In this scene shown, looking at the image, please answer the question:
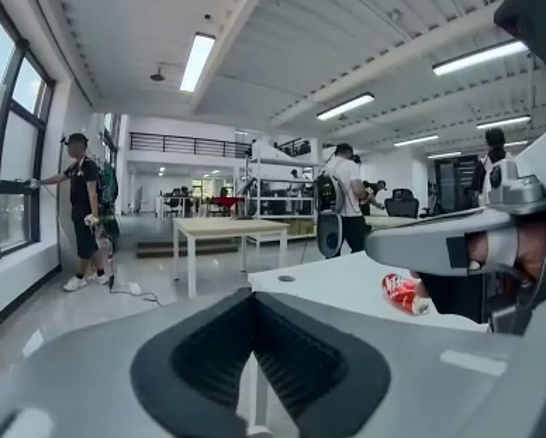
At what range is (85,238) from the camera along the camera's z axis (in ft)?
5.772

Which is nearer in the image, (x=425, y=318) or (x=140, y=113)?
(x=425, y=318)

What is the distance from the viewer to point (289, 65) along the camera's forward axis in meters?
2.504

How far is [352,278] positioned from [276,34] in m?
2.542

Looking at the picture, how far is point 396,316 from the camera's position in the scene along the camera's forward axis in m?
0.436

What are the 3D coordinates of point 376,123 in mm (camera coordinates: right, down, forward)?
(2446, -2142, 4435)

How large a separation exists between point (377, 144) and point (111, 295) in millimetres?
6247

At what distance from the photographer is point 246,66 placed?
2.501 meters

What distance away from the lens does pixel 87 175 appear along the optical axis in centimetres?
163.6

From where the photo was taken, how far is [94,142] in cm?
219.1

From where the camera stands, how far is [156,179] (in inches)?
184.88

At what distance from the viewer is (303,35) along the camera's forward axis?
6.250ft

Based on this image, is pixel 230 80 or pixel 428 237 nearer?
pixel 428 237

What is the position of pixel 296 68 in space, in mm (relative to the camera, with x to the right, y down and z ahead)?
(378, -2121, 2586)

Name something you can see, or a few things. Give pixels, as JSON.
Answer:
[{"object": "window", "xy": [17, 149]}]

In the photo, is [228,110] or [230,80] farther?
[228,110]

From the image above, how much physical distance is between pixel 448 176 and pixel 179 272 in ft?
21.617

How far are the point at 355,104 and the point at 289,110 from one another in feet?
4.868
